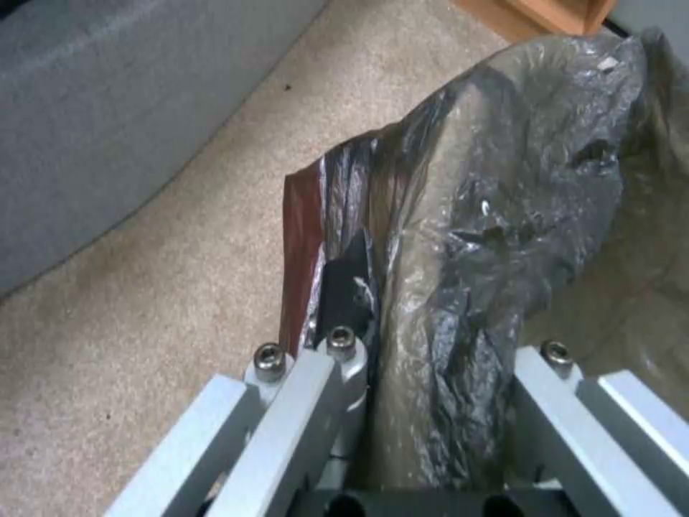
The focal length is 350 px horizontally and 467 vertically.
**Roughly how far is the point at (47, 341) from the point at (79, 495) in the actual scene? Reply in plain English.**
Around 0.118 m.

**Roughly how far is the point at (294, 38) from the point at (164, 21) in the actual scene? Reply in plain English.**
Around 0.256 m.

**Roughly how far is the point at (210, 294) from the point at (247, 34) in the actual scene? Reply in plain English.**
Around 0.233 m.

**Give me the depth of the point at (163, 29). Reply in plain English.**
About 0.305 m from the camera.

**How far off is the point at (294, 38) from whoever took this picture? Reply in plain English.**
Roughly 0.525 m from the viewpoint.

